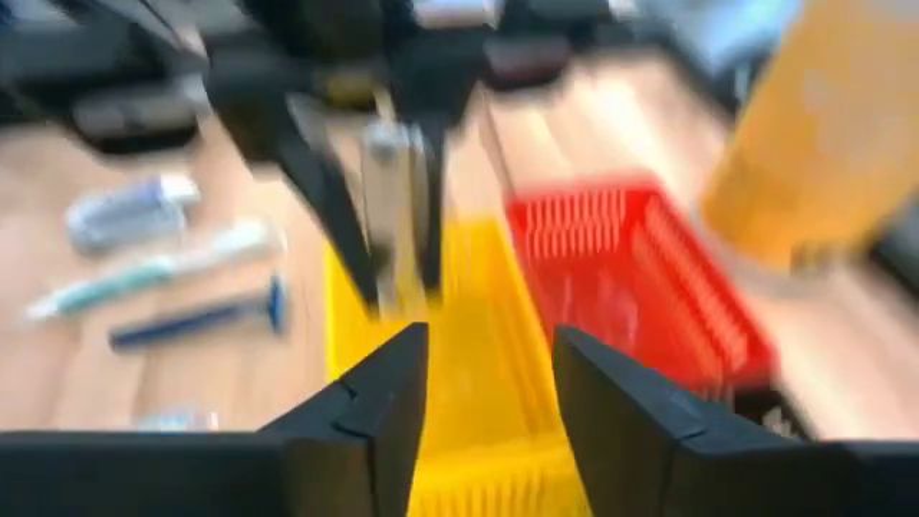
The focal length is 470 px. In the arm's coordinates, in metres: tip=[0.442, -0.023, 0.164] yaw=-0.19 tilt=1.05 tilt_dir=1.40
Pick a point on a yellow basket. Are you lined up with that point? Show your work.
Yellow basket: at (496, 468)
Going straight down, the gripper lands at: (488, 484)
Gap right in the image ≈ 0.003 m
Gap up in the image ≈ 0.006 m
Image right, in the arm's axes = (cos(yaw), sin(yaw)) = (cos(-0.19), sin(-0.19)) = (0.982, -0.189)
Image up, in the arm's axes = (-sin(yaw), cos(yaw)) = (0.189, 0.982)
Move = gap right × image right + gap up × image up = 0.003 × (0.982, -0.189) + 0.006 × (0.189, 0.982) = (0.004, 0.005) m
Target = tip + move = (0.442, -0.023) + (0.004, 0.005) = (0.446, -0.018) m
Distance to move = √(0.004² + 0.005²) = 0.006 m
Lined up (within 0.02 m)? 0.006 < 0.02, so yes
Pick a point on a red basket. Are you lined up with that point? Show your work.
Red basket: at (626, 282)
Going straight down, the gripper lands at: (488, 484)
Gap right in the image ≈ 0.107 m
Gap up in the image ≈ 0.151 m
Image right, in the arm's axes = (cos(yaw), sin(yaw)) = (cos(-0.19), sin(-0.19)) = (0.982, -0.189)
Image up, in the arm's axes = (-sin(yaw), cos(yaw)) = (0.189, 0.982)
Move = gap right × image right + gap up × image up = 0.107 × (0.982, -0.189) + 0.151 × (0.189, 0.982) = (0.134, 0.128) m
Target = tip + move = (0.442, -0.023) + (0.134, 0.128) = (0.576, 0.105) m
Distance to move = √(0.134² + 0.128²) = 0.185 m
Lined up (within 0.02 m)? 0.185 ≥ 0.02, so no
